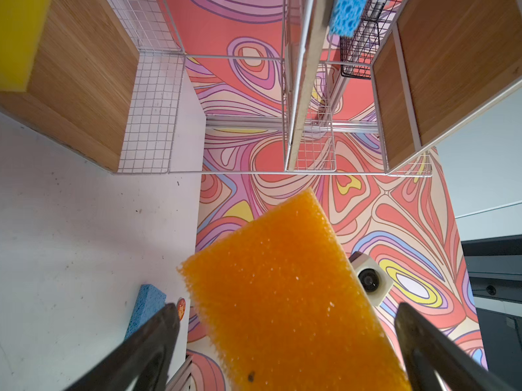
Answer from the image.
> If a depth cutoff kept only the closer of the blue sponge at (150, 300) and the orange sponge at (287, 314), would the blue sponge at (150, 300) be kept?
no
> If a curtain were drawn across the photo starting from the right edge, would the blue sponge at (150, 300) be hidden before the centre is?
no
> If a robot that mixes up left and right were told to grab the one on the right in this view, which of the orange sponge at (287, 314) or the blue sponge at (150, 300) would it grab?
the blue sponge
